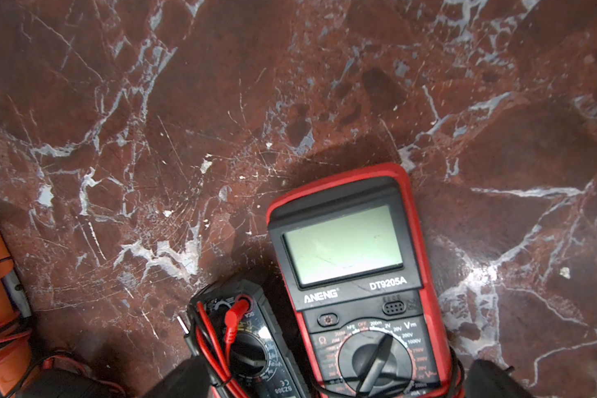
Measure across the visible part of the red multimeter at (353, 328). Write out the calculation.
Physical size ~ 8.5 cm
Edges: (304, 342), (438, 305)
Size in the image = sqrt((438 - 304)**2 + (342 - 305)**2) = 139 px
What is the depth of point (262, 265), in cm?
21.0
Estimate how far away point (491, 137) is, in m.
0.16
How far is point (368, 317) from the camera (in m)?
0.16
